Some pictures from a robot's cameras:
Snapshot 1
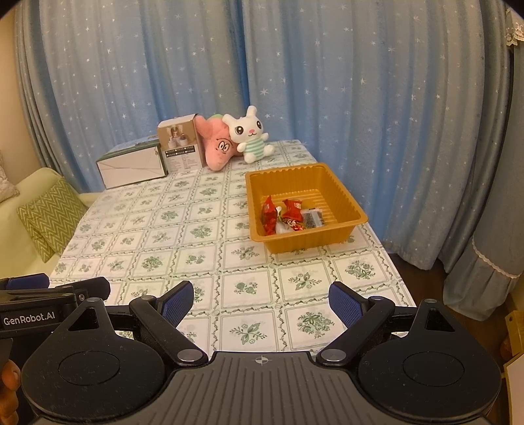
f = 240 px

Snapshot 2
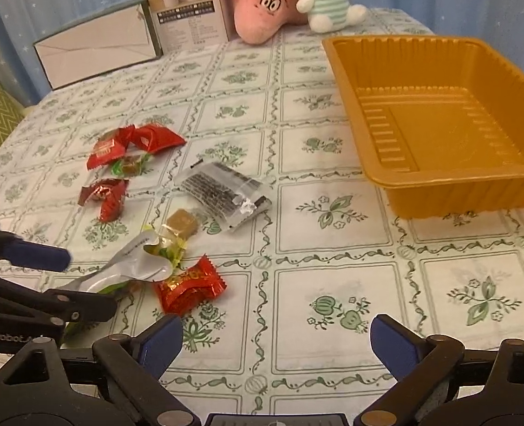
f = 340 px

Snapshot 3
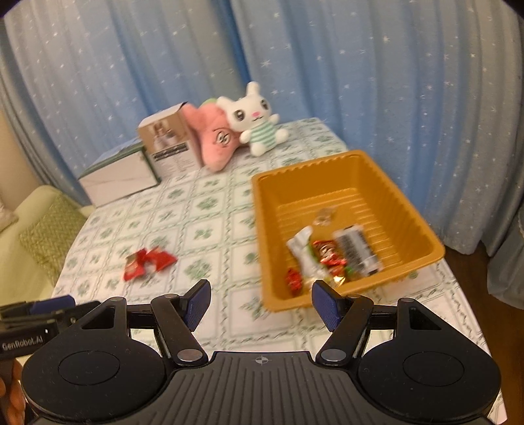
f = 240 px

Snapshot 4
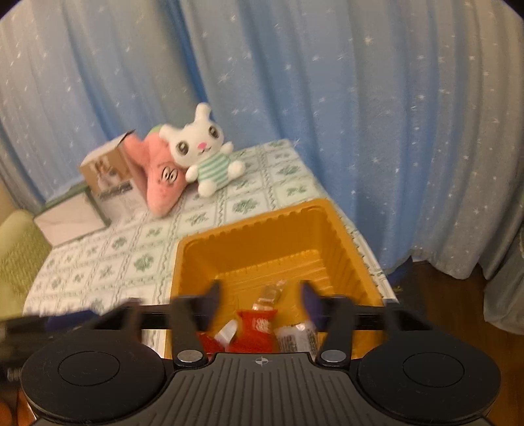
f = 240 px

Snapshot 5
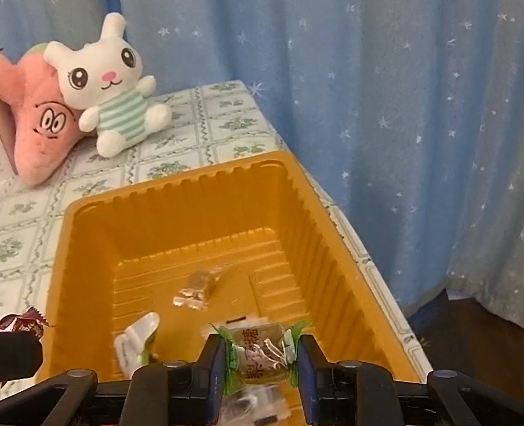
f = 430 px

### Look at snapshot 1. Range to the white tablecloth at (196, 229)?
557 millimeters

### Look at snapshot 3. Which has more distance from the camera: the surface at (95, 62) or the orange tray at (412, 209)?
the surface at (95, 62)

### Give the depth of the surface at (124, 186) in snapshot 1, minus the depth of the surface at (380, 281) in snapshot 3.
584 millimeters

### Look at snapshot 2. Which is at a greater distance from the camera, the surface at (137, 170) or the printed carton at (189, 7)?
the printed carton at (189, 7)

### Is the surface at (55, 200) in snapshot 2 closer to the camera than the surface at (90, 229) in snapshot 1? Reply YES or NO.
YES

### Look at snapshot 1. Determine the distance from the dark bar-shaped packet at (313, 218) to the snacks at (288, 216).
60 millimeters

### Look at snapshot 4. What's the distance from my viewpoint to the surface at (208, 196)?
524 millimeters

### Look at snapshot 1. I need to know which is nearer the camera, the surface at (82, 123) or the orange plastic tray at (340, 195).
the orange plastic tray at (340, 195)

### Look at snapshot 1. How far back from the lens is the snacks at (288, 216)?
530 millimeters

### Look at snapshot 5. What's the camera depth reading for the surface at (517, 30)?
691 millimeters

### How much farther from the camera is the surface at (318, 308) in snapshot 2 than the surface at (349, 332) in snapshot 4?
144 millimeters

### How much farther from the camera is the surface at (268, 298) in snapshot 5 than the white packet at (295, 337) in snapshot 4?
111 millimeters

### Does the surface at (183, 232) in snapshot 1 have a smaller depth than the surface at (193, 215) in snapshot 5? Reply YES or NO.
NO

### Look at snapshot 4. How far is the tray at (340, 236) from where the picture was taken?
263 millimeters

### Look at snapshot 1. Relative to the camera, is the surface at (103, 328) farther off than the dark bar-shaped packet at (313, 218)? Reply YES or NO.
NO

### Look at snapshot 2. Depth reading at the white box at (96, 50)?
580 millimeters

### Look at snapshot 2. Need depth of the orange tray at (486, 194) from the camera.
210 millimeters

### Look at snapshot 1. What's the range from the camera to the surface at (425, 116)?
818 millimeters

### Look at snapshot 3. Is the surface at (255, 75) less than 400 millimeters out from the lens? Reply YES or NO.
NO

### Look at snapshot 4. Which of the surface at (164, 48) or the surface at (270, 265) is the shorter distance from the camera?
the surface at (270, 265)

